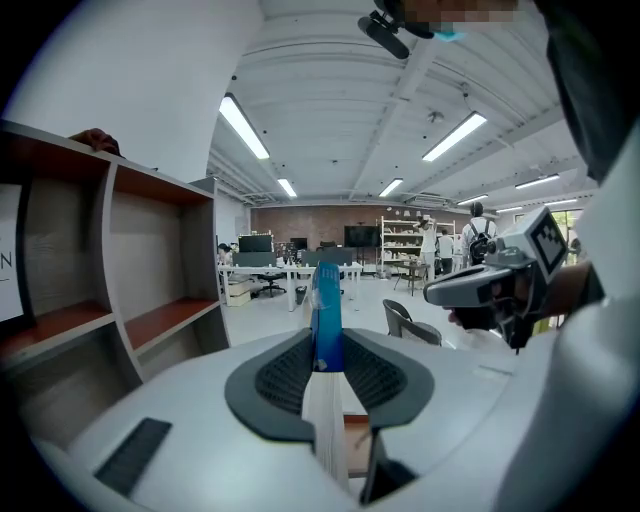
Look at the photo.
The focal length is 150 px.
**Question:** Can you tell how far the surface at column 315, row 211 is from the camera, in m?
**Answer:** approx. 5.050 meters

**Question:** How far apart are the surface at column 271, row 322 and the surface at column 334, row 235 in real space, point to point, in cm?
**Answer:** approx. 360.7 centimeters

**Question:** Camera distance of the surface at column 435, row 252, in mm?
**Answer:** approx. 3271 millimeters

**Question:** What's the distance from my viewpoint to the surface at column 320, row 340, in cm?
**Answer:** approx. 9.5 centimeters

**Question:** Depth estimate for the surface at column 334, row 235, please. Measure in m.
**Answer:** approx. 5.095 meters

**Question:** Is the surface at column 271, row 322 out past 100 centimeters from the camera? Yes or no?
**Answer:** yes

